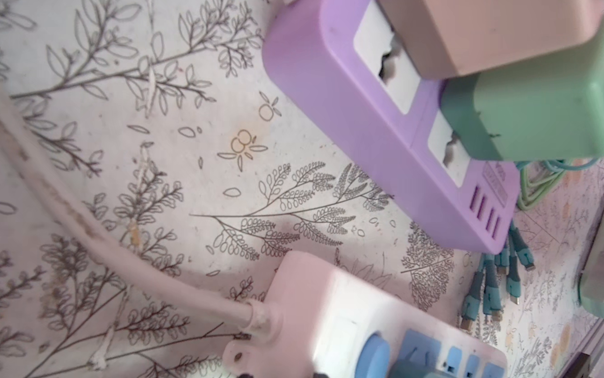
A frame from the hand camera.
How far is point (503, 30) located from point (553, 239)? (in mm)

~337 mm

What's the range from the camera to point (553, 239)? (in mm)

Depth: 337 mm.

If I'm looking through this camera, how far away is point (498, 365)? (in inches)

Somewhere near 7.4 in.

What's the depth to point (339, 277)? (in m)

Maybe 0.100 m.

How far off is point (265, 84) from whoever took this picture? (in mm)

Maybe 114 mm.

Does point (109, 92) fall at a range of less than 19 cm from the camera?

yes

